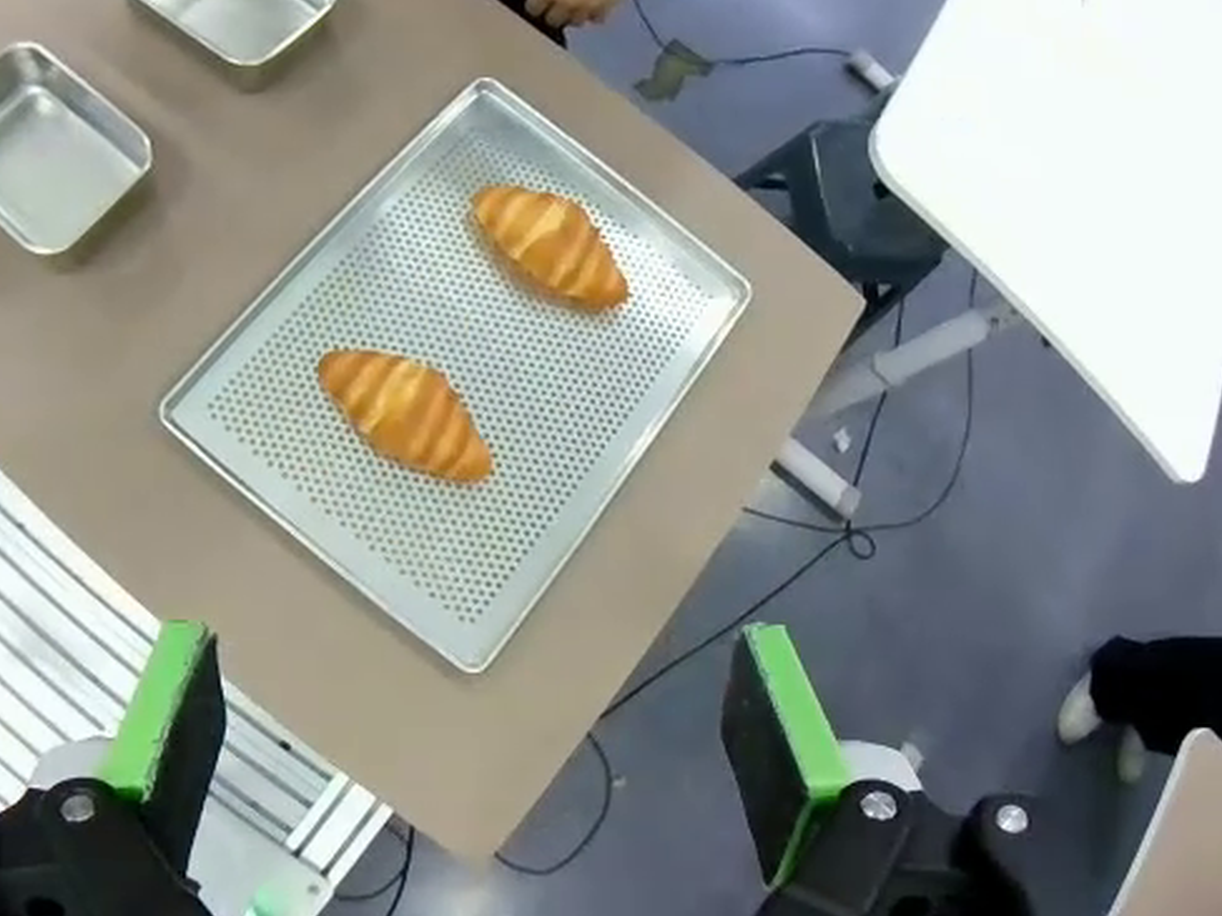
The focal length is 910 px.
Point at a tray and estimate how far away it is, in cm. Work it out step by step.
Location: (570, 390)
Opposite edges: (314, 239), (617, 488)
Size in pixels = sqrt((617 - 314)**2 + (488 - 239)**2) = 392 px
Real size ~ 30.9 cm
Depth = focal length * real size / size in pixels = 910 * 30.9 / 392 = 71.7 cm
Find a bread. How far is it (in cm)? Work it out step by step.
Location: (397, 402)
Opposite edges: (319, 368), (488, 452)
Size in pixels = sqrt((488 - 319)**2 + (452 - 368)**2) = 189 px
Real size ~ 13.8 cm
Depth = focal length * real size / size in pixels = 910 * 13.8 / 189 = 66.4 cm
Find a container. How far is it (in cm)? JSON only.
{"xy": [46, 156], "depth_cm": 68.6}
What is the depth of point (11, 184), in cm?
67.5
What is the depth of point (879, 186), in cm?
141.5
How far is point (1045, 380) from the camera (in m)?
1.91
